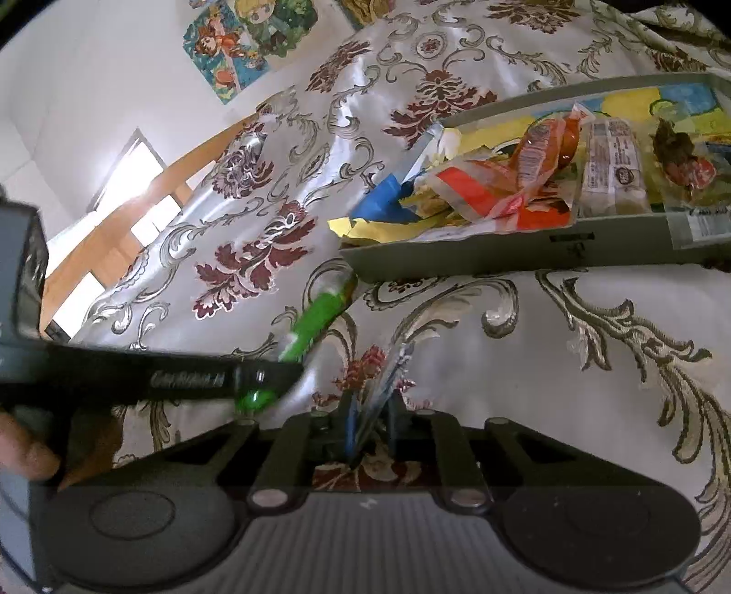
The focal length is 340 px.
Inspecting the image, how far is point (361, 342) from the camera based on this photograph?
0.655ft

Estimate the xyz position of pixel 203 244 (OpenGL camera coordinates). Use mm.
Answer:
(-214, 95, -395)

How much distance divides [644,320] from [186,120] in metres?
1.517

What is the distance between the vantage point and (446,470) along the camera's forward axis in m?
0.064

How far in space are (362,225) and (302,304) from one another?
0.080 meters

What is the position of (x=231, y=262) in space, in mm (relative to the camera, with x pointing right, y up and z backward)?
(-161, 64, -368)

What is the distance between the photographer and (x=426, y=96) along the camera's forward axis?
0.405m

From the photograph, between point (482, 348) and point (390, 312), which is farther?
point (390, 312)

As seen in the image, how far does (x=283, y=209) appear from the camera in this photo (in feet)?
1.310

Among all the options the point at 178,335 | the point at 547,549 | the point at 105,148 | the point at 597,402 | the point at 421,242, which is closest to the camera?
the point at 547,549

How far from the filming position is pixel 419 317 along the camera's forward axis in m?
0.188

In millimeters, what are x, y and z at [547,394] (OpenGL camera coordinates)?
(73, -32, -123)

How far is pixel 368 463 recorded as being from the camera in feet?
0.492

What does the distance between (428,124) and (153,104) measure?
134.5 cm

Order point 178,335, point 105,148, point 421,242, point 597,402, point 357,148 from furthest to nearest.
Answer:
point 105,148 → point 357,148 → point 178,335 → point 421,242 → point 597,402

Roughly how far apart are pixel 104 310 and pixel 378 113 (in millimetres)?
453

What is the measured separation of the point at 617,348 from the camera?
0.368 feet

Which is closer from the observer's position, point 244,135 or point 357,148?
point 357,148

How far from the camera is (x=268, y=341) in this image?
0.806 ft

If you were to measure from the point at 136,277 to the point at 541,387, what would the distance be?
1.406ft

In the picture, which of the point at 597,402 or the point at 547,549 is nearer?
the point at 547,549

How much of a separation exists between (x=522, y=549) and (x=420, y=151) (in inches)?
14.72

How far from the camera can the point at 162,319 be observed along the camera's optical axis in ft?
1.008
